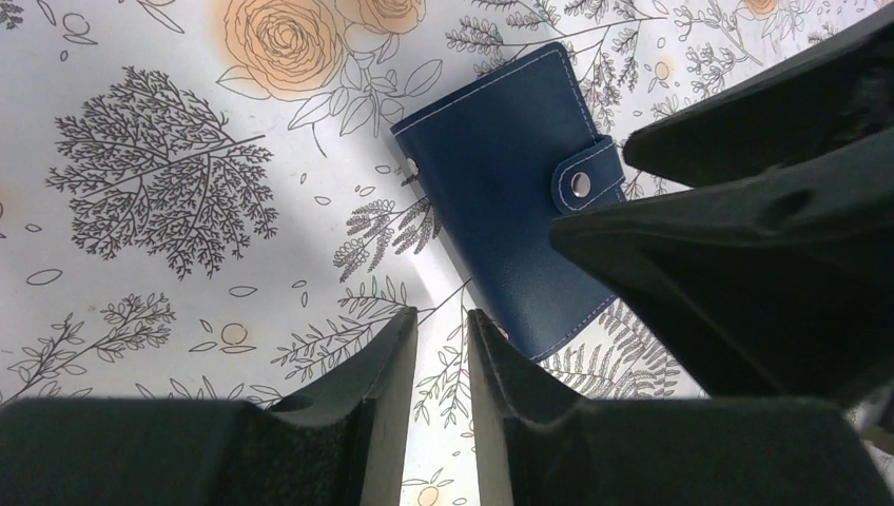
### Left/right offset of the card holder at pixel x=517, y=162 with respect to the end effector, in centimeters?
2.7 cm right

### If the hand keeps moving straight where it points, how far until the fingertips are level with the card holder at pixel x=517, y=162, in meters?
0.052 m

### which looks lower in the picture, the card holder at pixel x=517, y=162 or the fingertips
the fingertips

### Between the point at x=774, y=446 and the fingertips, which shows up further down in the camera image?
the point at x=774, y=446

